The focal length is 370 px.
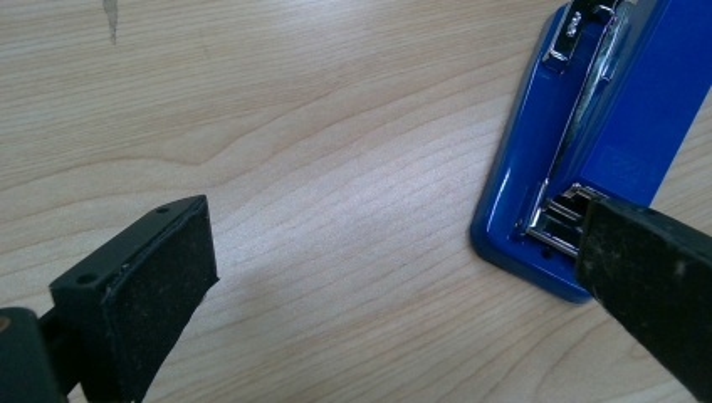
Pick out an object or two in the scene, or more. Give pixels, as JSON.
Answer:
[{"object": "stapler", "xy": [590, 141]}]

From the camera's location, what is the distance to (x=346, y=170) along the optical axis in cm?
14.8

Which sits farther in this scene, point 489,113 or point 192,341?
point 489,113

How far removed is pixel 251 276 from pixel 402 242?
2.28 inches

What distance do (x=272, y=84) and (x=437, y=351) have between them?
12.6 cm

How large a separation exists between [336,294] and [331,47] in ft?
0.355

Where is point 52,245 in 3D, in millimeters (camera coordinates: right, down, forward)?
(-110, 16, 131)

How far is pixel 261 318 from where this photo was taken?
0.129 metres

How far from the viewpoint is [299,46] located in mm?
164

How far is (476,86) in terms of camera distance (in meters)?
0.161

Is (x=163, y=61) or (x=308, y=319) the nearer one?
(x=308, y=319)

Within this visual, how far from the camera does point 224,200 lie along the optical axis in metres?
0.141

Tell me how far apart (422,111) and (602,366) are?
0.117 metres

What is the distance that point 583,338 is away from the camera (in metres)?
0.132

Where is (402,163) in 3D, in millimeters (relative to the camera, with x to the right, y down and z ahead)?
(19, -16, 150)

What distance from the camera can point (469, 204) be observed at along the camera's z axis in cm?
14.7

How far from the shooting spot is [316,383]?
4.88 inches
